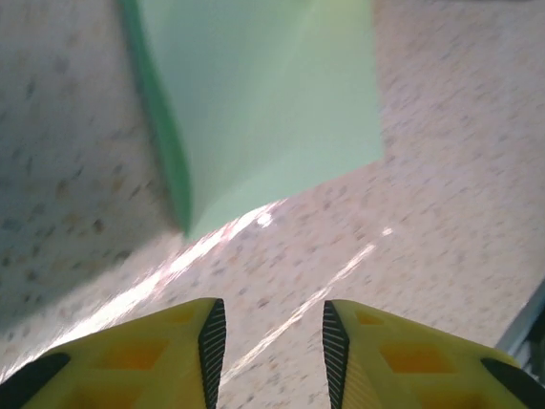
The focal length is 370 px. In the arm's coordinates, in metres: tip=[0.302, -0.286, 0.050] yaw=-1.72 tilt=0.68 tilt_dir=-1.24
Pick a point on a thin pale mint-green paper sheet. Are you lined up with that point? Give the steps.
Thin pale mint-green paper sheet: pixel (253, 54)
Where the gripper would land, going straight down: (206, 264)
Error right in the image ≈ 0.018 m
Error up in the image ≈ 0.068 m
Image right, in the arm's axes = (cos(yaw), sin(yaw)) = (cos(-1.72), sin(-1.72)) = (-0.149, -0.989)
Image up, in the arm's axes = (-sin(yaw), cos(yaw)) = (0.989, -0.149)
Move = error right × image right + error up × image up = 0.018 × (-0.149, -0.989) + 0.068 × (0.989, -0.149) = (0.065, -0.028) m
New position = tip + move = (0.302, -0.286) + (0.065, -0.028) = (0.367, -0.314) m
Distance to move = √(0.065² + (-0.028)²) = 0.071 m
Lined up (within 0.02 m)? 0.071 ≥ 0.02, so no
